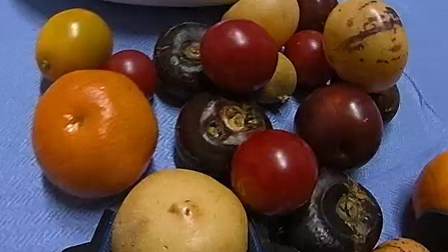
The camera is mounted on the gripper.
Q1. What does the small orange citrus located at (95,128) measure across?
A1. 4.5 centimetres, roughly.

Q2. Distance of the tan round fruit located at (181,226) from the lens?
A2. Approximately 9.3 centimetres.

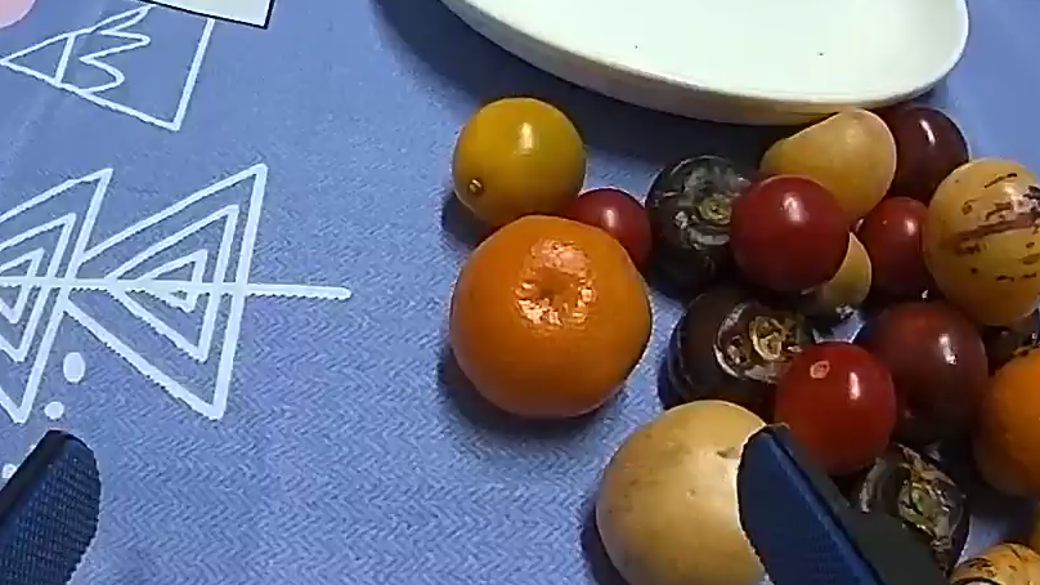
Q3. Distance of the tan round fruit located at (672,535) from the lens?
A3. Approximately 14.5 centimetres.

